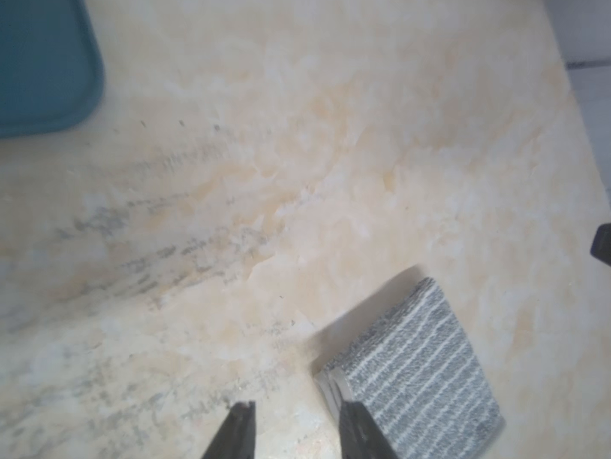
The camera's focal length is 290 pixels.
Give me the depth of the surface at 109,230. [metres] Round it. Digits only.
0.15
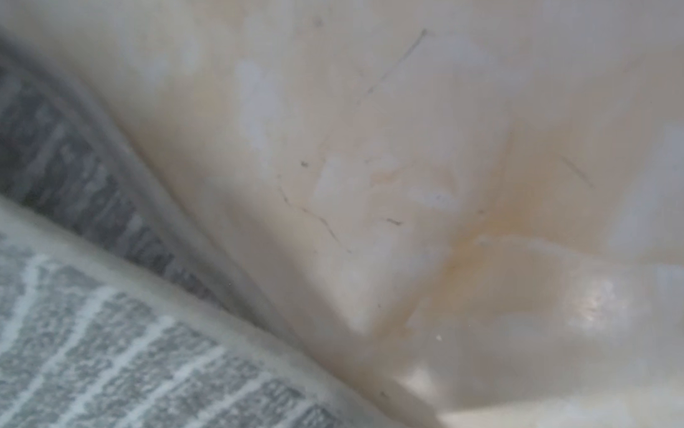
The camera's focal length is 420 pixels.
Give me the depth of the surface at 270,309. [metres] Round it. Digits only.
0.10
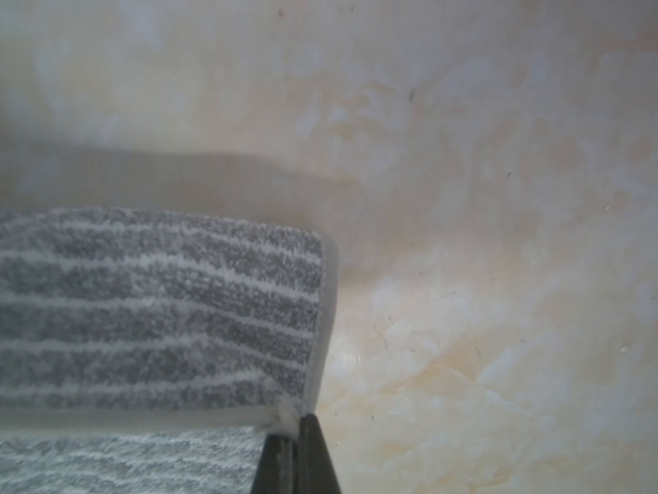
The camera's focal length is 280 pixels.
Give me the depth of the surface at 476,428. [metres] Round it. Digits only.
0.17
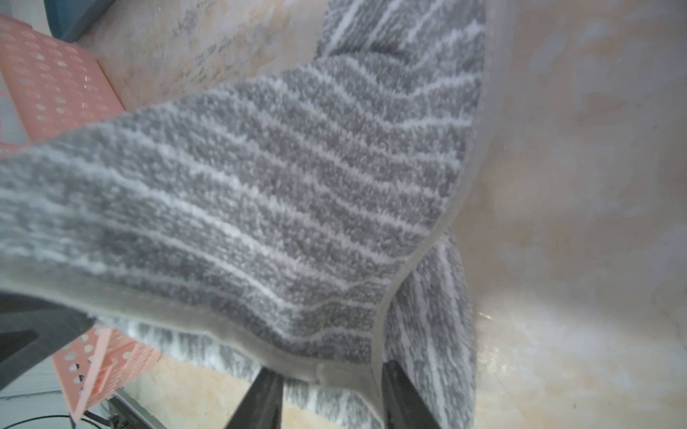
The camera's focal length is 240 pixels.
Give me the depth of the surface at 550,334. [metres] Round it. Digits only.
0.11
